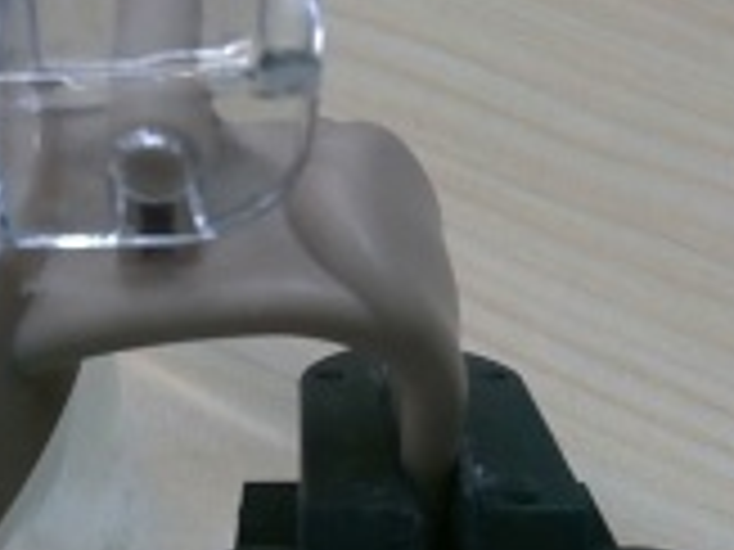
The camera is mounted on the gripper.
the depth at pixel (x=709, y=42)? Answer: 229 millimetres
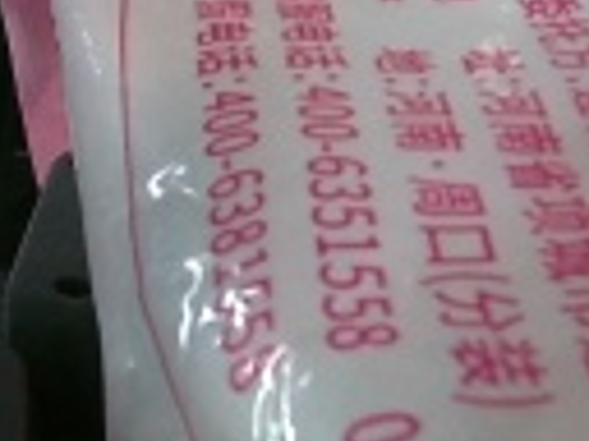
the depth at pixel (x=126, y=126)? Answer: 94 millimetres
